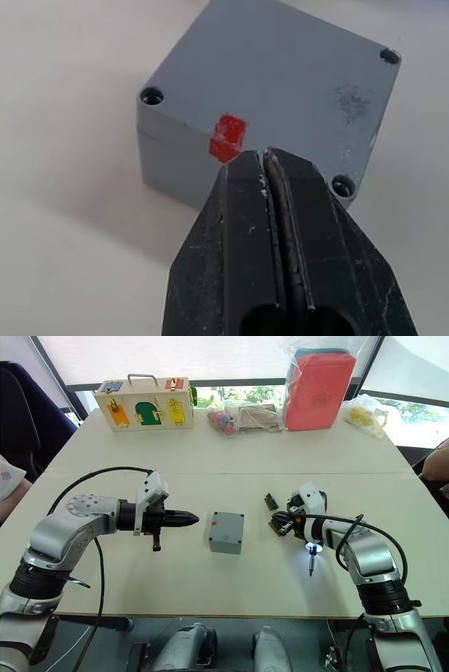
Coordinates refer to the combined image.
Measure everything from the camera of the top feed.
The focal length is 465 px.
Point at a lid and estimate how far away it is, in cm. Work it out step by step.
Pixel: (293, 74)
Edges: (169, 54), (379, 124)
Apparent size = √((379 − 169)² + (124 − 54)²) = 221 px
Physical size ≈ 7.3 cm
Distance from the camera = focal length × physical size / apparent size = 465 × 7.3 / 221 = 15.4 cm
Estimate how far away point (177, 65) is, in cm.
15.3
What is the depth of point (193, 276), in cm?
6.4
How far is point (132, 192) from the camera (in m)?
0.184
